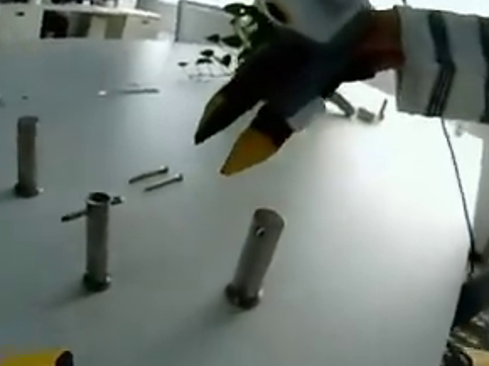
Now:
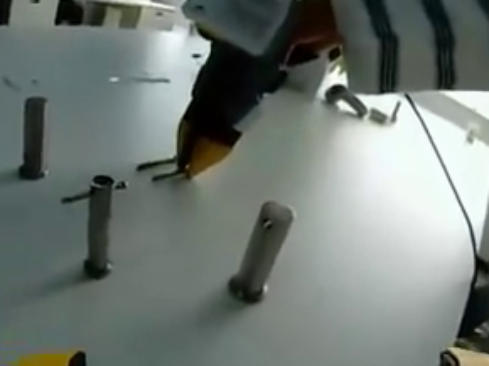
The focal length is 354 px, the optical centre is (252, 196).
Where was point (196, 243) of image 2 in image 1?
[191, 252]
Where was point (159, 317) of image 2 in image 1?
[158, 326]
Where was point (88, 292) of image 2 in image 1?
[88, 305]
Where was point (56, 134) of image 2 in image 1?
[48, 150]
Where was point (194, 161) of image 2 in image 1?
moved
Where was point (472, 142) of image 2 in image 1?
[461, 135]
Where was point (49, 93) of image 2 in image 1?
[40, 110]
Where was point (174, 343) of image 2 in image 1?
[174, 350]
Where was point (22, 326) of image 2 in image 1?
[27, 341]
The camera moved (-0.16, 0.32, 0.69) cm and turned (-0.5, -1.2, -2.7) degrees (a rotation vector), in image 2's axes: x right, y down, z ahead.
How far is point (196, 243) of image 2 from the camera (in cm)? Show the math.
In image 1: (191, 252)
Lens distortion: small
With the camera's turn undone = (191, 252) rotated by (0.5, 1.2, 2.7) degrees = (196, 246)
Parallax in y = 246 - 243 = 3 px, too small to triangulate
Depth by eye: about 26.5 cm
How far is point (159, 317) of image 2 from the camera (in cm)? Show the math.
In image 1: (158, 326)
Lens distortion: too large to triangulate
Depth by eye: about 19.6 cm
